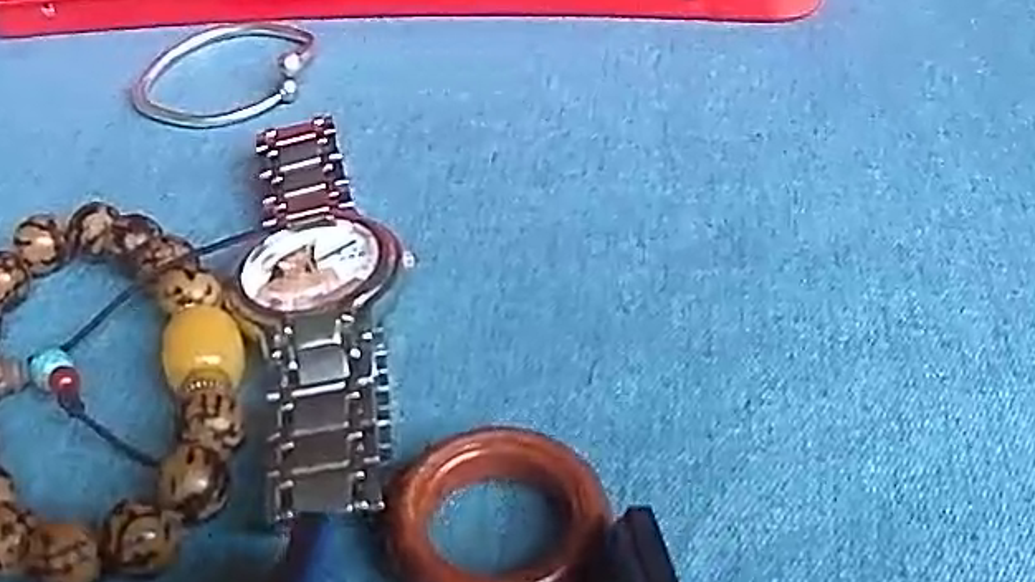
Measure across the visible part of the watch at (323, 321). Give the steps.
True size ≈ 2.3 cm
Opposite edges: (244, 314), (379, 327)
Size in the image = sqrt((379 - 244)^2 + (327 - 314)^2) = 136 px
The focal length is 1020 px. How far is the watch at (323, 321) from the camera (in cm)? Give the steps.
Distance = focal length * true size / size in the image = 1020 * 2.3 / 136 = 17.2 cm
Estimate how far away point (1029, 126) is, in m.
0.194
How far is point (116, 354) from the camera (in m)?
0.170
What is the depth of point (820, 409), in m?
0.145
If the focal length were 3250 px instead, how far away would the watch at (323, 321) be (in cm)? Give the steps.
Distance = focal length * true size / size in the image = 3250 * 2.3 / 136 = 55.0 cm
